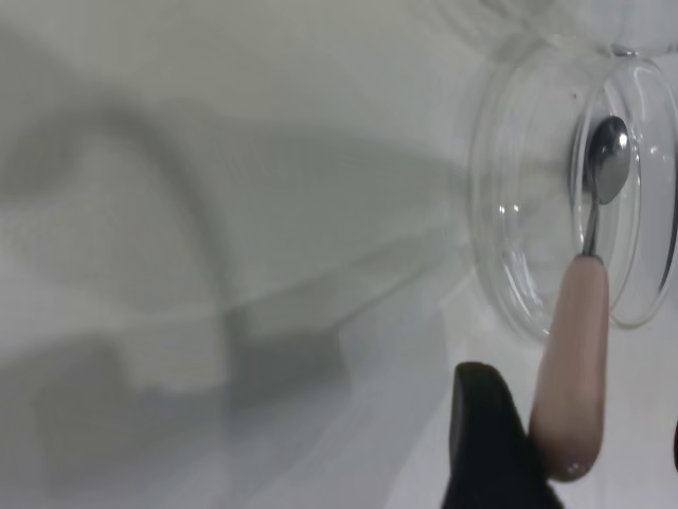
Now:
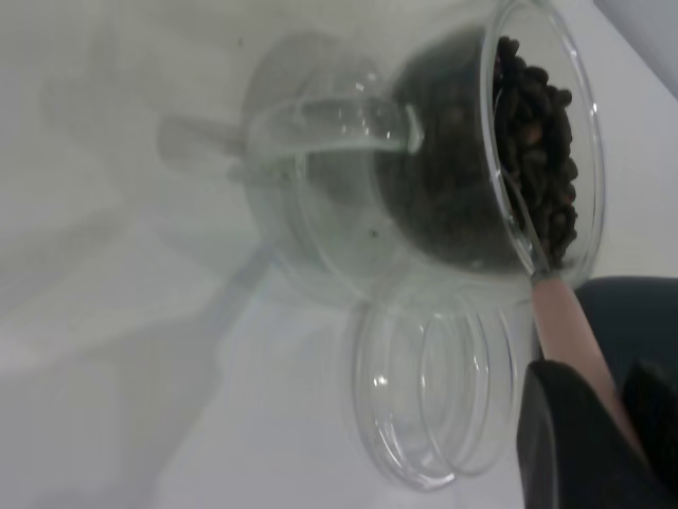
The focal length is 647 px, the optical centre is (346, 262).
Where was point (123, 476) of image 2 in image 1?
[163, 178]
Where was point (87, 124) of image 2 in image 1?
out of view
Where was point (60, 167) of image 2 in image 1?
out of view
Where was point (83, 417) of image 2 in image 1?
[102, 62]
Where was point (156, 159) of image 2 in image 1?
out of view
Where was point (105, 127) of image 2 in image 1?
out of view
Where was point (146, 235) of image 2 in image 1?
out of view
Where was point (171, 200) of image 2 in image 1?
out of view
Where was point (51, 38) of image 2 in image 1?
out of view
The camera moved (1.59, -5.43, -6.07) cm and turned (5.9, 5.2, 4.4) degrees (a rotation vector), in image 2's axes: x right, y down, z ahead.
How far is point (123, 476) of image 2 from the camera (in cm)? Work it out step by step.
Same point in image 1: (163, 178)
Lens distortion: small
Without the rotation = (163, 178) rotated by (-5.9, -5.2, -4.4) degrees = (96, 260)
Disparity in y = 260 - 476 = -216 px
Pixels from centre = 260 - 262 = -2 px
Depth = (focal length * move down - pixels from centre * move ahead) / disparity = (647 * (-5.43) - (-2) * (-6.07)) / (-216) = (-3513.21 - 12.14) / (-216) = -3525.35 / (-216) = 16.3 cm
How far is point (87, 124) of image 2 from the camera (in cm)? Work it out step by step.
Same point in image 1: out of view, so can't triangulate
Depth by eye ~ 16.5 cm
